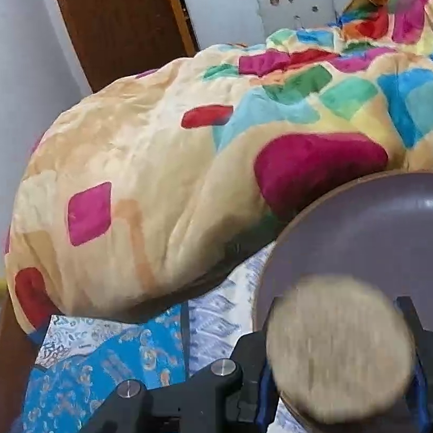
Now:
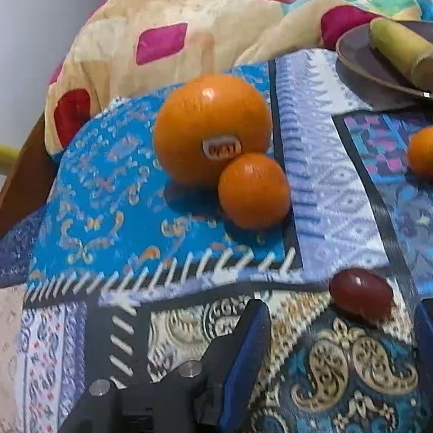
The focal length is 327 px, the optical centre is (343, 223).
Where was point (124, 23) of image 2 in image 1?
[54, 180]
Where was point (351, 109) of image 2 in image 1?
out of view
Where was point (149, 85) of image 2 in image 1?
[89, 274]
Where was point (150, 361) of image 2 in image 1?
out of view
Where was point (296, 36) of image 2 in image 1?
[228, 199]
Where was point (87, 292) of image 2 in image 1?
out of view
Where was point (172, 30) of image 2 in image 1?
[96, 197]
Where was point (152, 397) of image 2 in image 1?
on the gripper
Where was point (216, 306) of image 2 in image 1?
out of view
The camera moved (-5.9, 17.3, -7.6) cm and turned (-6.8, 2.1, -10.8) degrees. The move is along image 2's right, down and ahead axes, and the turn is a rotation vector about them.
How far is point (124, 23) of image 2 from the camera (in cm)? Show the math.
Same point in image 1: (54, 180)
Lens distortion: too large to triangulate
Depth: about 42.0 cm
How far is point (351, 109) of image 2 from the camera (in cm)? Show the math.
Same point in image 1: out of view, so can't triangulate
Depth: about 22.4 cm
